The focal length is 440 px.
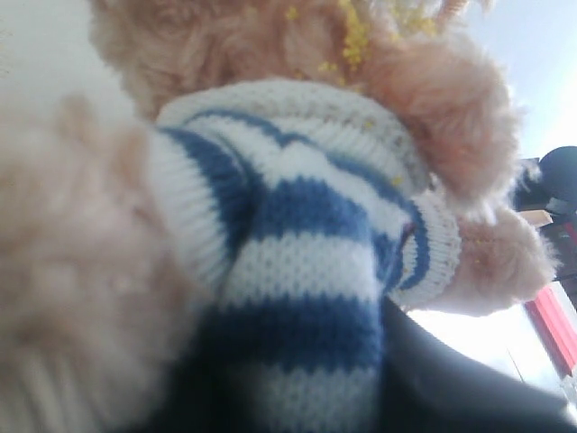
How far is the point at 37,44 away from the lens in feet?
1.125

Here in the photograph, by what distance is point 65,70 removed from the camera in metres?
0.351

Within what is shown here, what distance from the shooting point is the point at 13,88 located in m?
0.307

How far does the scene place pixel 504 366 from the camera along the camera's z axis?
2.623ft

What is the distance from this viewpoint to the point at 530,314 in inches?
46.69

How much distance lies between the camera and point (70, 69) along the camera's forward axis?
35.8 cm
